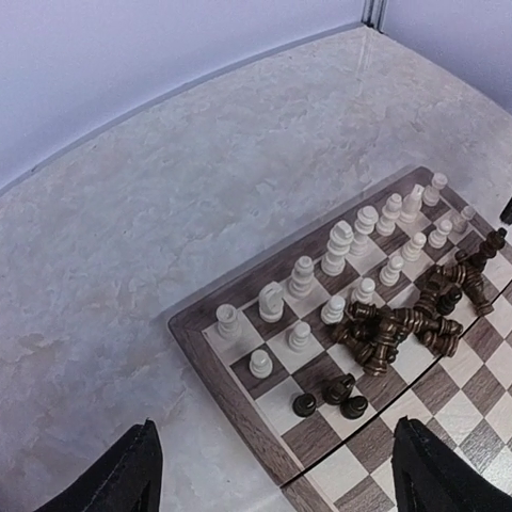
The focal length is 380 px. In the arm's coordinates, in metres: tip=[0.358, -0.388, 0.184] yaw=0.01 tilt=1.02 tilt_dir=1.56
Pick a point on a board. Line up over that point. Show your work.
Board: pixel (292, 445)
Where the gripper would land: (270, 459)
Error right in the image ≈ 0.014 m
Error up in the image ≈ 0.009 m
Image right, in the arm's axes = (cos(yaw), sin(yaw)) = (cos(0.01), sin(0.01)) = (1.000, 0.010)
Image up, in the arm's axes = (-sin(yaw), cos(yaw)) = (-0.010, 1.000)
Move = error right · image right + error up · image up = 0.014 · (1.000, 0.010) + 0.009 · (-0.010, 1.000) = (0.014, 0.009) m
New position = tip + move = (0.358, -0.388) + (0.014, 0.009) = (0.372, -0.379) m
Distance to move = √(0.014² + 0.009²) = 0.017 m
Lined up to begin with (within 0.02 m)? 0.017 < 0.02, so yes
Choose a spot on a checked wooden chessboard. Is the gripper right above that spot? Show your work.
Checked wooden chessboard: pixel (510, 402)
Where the gripper would land: (270, 459)
Error right in the image ≈ 0.184 m
Error up in the image ≈ 0.020 m
Image right, in the arm's axes = (cos(yaw), sin(yaw)) = (cos(0.01), sin(0.01)) = (1.000, 0.010)
Image up, in the arm's axes = (-sin(yaw), cos(yaw)) = (-0.010, 1.000)
Move = error right · image right + error up · image up = 0.184 · (1.000, 0.010) + 0.020 · (-0.010, 1.000) = (0.184, 0.022) m
New position = tip + move = (0.358, -0.388) + (0.184, 0.022) = (0.542, -0.366) m
Distance to move = √(0.184² + 0.022²) = 0.185 m
Lined up (within 0.02 m)? 0.185 ≥ 0.02, so no
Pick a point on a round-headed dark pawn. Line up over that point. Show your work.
Round-headed dark pawn: pixel (446, 304)
Where the gripper would land: (270, 459)
Error right in the image ≈ 0.136 m
Error up in the image ≈ 0.102 m
Image right, in the arm's axes = (cos(yaw), sin(yaw)) = (cos(0.01), sin(0.01)) = (1.000, 0.010)
Image up, in the arm's axes = (-sin(yaw), cos(yaw)) = (-0.010, 1.000)
Move = error right · image right + error up · image up = 0.136 · (1.000, 0.010) + 0.102 · (-0.010, 1.000) = (0.135, 0.103) m
New position = tip + move = (0.358, -0.388) + (0.135, 0.103) = (0.493, -0.285) m
Distance to move = √(0.135² + 0.103²) = 0.170 m
Lined up to begin with (within 0.02 m)? 0.170 ≥ 0.02, so no
